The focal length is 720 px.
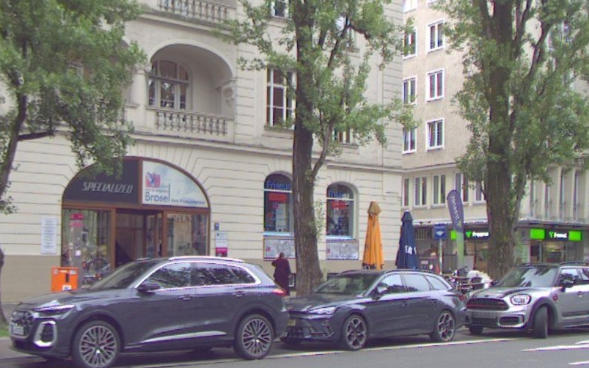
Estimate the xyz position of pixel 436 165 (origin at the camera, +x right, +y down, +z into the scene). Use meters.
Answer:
(7.80, -0.92, 43.49)

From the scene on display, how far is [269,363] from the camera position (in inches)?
412

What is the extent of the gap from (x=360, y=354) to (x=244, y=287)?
211 centimetres

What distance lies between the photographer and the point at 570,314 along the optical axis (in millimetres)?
17405

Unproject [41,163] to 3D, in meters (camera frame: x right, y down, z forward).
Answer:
(-7.89, -0.68, 21.68)

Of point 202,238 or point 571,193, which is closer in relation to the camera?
point 202,238

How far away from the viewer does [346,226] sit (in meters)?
32.8

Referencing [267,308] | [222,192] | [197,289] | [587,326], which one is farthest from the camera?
[222,192]

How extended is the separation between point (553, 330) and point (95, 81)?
11007 millimetres

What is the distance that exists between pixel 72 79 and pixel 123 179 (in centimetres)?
1025

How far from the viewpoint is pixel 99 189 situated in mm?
23061

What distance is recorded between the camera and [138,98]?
24.2 meters

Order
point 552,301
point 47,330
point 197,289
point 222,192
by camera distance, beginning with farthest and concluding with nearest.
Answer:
point 222,192
point 552,301
point 197,289
point 47,330

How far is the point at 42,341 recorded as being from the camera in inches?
379

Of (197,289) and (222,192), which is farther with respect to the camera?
(222,192)

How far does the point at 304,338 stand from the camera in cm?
1427

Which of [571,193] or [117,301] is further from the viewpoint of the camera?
[571,193]

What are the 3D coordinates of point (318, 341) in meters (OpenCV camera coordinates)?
(0.41, 2.84, 13.72)

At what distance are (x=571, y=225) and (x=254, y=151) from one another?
73.8 feet

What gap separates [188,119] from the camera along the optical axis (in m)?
27.3

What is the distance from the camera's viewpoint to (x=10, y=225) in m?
20.9

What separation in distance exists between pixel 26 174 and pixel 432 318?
12.9 metres

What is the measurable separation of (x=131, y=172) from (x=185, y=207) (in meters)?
2.38
